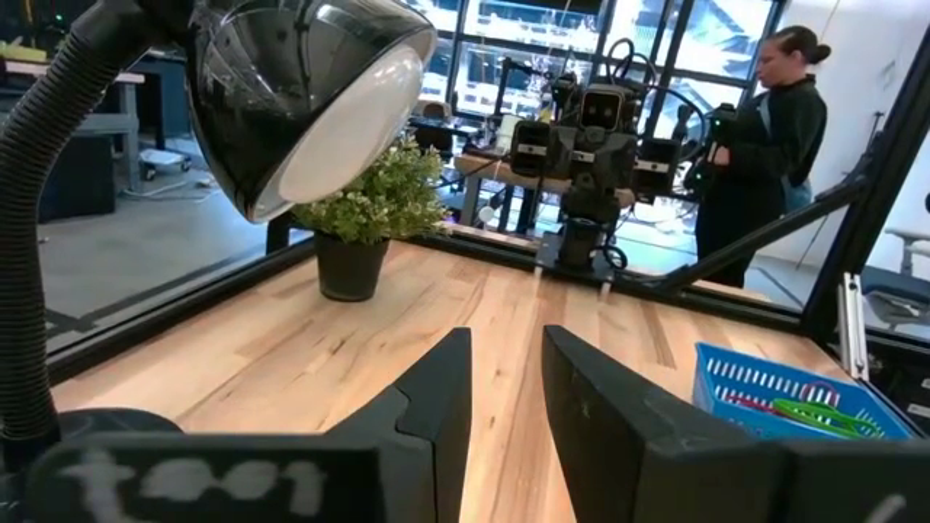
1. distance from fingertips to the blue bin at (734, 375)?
Distance from the claw tips to the blue bin is estimated at 44.3 centimeters.
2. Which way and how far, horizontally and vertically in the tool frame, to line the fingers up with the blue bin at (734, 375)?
The alignment correction needed for the blue bin at (734, 375) in gripper coordinates is 25.2 centimeters to the right and 20.4 centimeters down.
